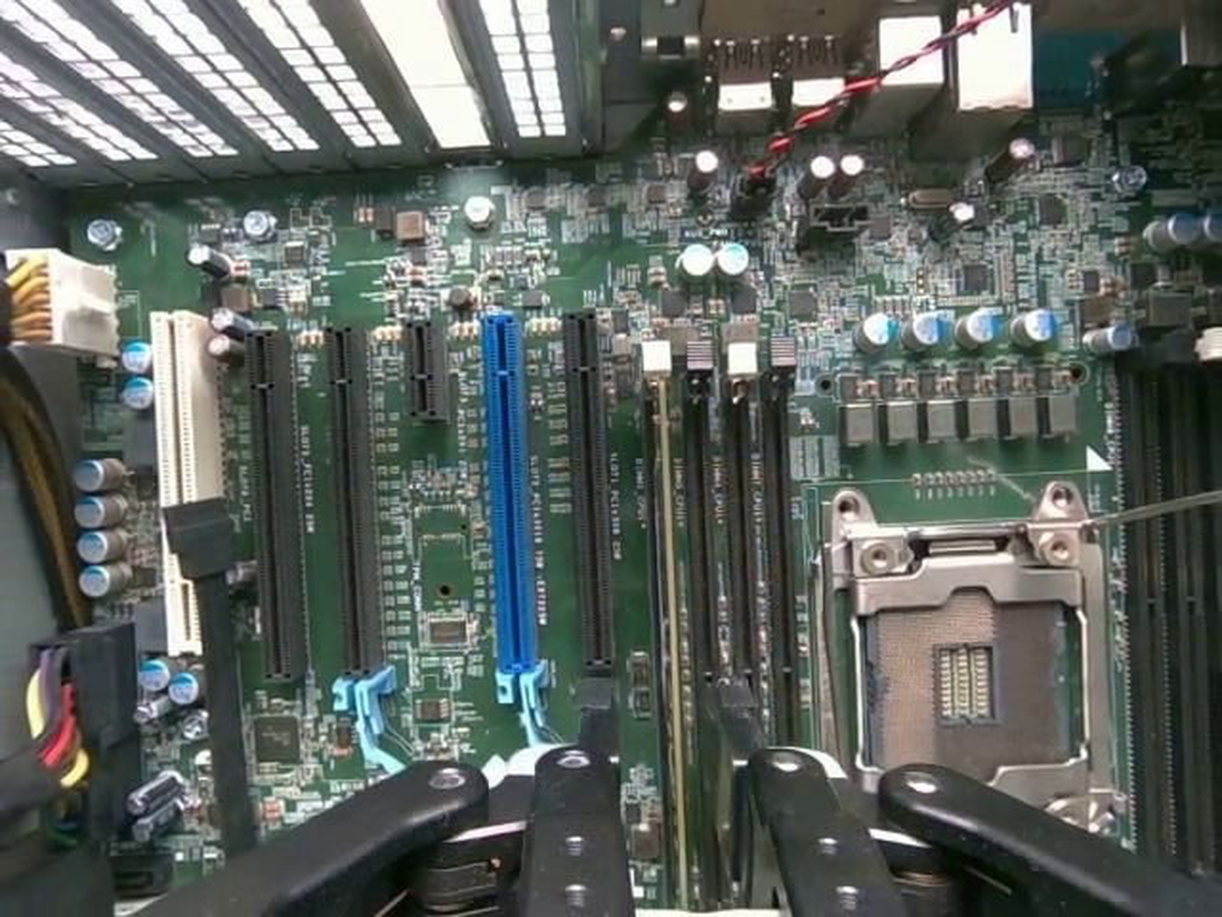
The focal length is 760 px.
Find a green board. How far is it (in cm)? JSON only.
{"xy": [442, 287], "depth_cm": 19.8}
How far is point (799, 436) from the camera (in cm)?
19.7
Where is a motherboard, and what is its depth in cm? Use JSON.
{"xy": [442, 402], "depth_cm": 19.2}
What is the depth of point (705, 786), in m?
0.195
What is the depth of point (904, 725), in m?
0.194
